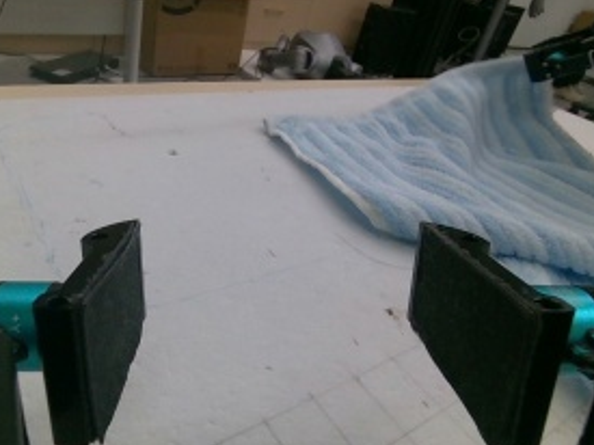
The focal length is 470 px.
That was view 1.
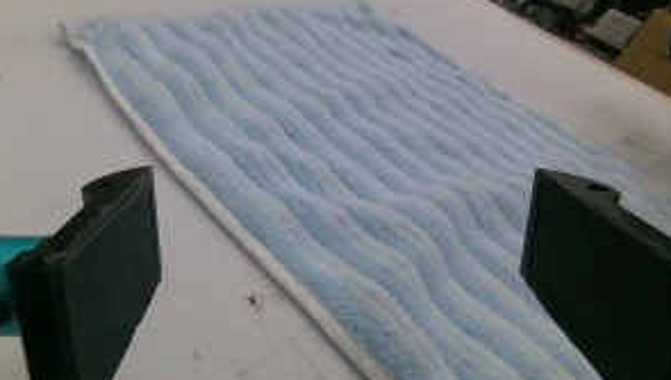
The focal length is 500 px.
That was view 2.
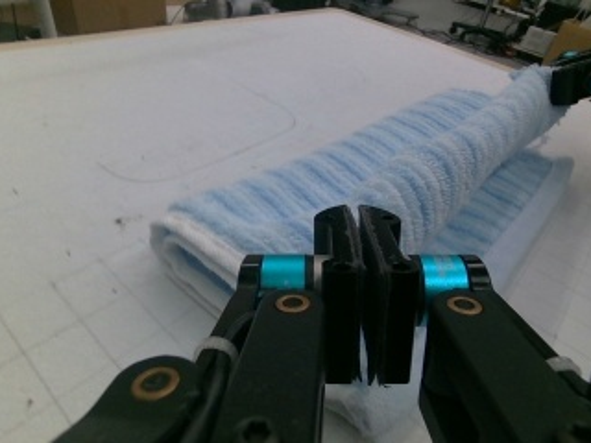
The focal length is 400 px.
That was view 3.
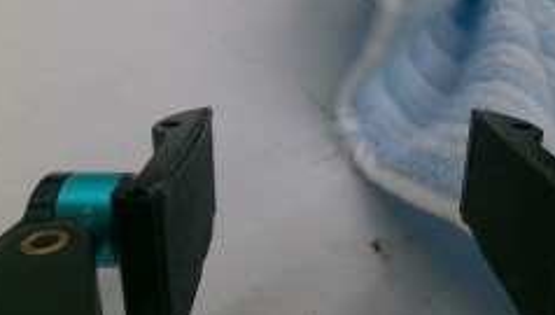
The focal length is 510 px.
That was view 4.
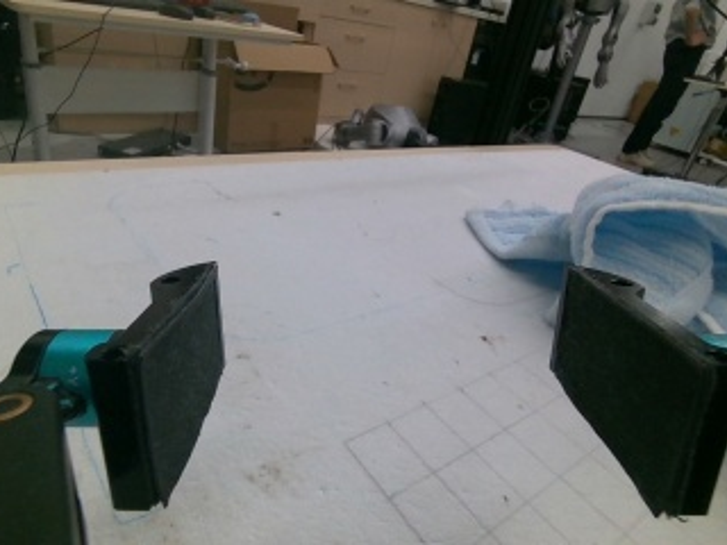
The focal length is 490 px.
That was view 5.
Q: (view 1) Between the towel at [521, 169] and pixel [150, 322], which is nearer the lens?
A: pixel [150, 322]
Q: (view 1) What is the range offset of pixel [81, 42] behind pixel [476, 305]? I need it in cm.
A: 206.9
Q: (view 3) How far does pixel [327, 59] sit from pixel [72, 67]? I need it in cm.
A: 24.1
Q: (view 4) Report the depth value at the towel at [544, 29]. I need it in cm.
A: 18.4
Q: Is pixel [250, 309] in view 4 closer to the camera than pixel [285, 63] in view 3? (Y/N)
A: Y
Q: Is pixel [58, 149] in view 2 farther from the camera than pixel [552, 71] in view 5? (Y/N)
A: N
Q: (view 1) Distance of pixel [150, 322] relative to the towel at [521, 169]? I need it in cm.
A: 29.5
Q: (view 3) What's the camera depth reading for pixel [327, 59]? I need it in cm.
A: 42.9
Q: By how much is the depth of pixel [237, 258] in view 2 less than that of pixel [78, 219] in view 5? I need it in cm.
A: 8.7
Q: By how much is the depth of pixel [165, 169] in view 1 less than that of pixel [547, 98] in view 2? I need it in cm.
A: 14.2
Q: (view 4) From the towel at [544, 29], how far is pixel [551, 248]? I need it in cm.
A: 14.0
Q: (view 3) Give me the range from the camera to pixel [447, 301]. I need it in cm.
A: 6.9
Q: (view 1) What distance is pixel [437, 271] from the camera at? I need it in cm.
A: 9.7
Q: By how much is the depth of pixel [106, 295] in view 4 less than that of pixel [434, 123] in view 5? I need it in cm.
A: 308.5
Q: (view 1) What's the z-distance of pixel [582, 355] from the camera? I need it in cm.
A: 7.5
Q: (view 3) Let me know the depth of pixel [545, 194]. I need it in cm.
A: 26.4
